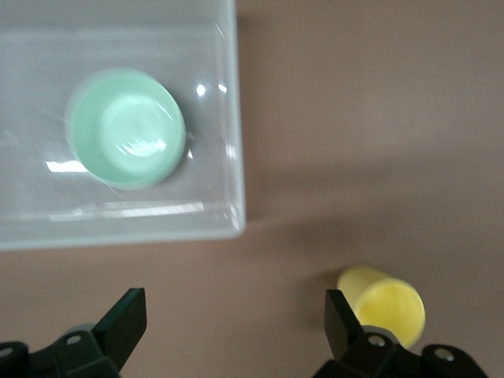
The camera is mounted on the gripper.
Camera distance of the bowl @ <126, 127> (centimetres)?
36.1 centimetres.
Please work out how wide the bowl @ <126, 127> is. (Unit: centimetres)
14.7 centimetres.
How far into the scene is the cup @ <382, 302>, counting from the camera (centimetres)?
36.7 centimetres.
